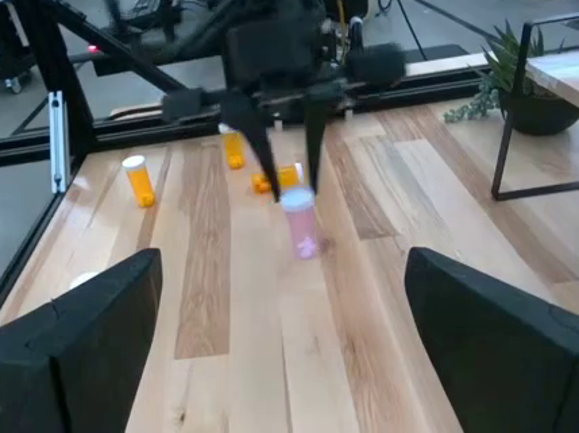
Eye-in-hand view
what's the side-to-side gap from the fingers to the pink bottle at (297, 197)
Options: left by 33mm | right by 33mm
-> right by 33mm
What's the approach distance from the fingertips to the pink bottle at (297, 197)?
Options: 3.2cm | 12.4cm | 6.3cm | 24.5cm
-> 24.5cm
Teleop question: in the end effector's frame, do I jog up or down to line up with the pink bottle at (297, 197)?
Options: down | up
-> down
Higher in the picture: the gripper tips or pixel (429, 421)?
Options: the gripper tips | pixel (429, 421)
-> the gripper tips
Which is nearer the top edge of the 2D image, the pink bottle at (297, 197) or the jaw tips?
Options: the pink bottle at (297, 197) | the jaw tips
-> the pink bottle at (297, 197)
